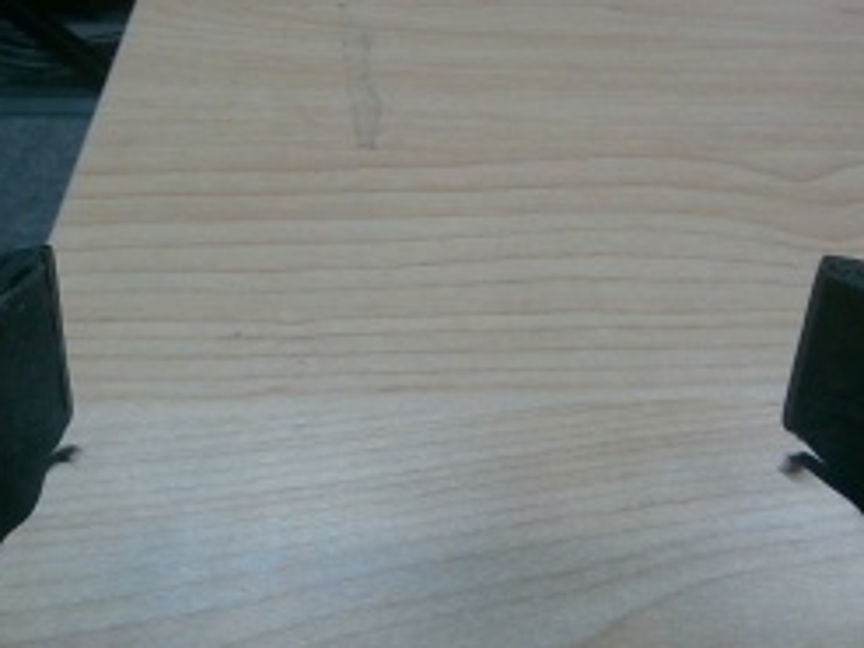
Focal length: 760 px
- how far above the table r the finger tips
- To bring its tips level with the table, the hand must descend 4.2 centimetres.
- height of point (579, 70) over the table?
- Measured up from the table, point (579, 70) is at 0.0 centimetres.
